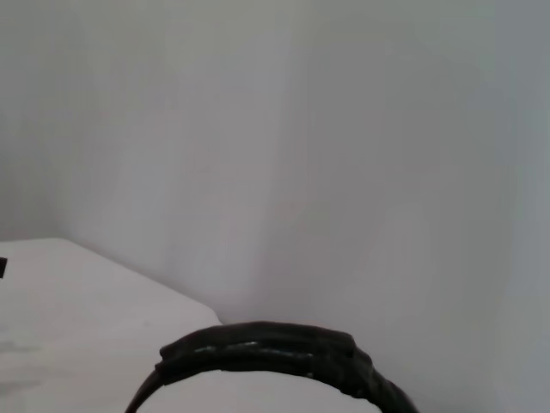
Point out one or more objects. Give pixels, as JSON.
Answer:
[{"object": "handle", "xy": [275, 351]}]

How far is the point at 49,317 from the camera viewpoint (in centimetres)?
60.6

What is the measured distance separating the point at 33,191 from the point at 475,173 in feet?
2.740

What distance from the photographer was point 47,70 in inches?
36.89

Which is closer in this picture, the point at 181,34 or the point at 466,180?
the point at 466,180

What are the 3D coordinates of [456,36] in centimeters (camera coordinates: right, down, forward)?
(15.8, -15.4, 47.2)

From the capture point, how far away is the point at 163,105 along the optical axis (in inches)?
29.33

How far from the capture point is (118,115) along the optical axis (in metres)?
0.817

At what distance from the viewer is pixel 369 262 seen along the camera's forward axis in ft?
1.796

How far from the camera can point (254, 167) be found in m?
0.642

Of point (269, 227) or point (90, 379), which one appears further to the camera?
point (269, 227)

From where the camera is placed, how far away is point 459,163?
48.0 cm

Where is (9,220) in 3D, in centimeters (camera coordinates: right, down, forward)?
(-55.5, 2.6, 107.2)

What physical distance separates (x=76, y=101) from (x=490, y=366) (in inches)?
29.42

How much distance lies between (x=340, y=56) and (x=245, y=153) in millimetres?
173

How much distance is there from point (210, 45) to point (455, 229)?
39.2cm

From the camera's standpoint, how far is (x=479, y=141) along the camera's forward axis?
466 millimetres

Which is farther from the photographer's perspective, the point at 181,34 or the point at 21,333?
the point at 181,34
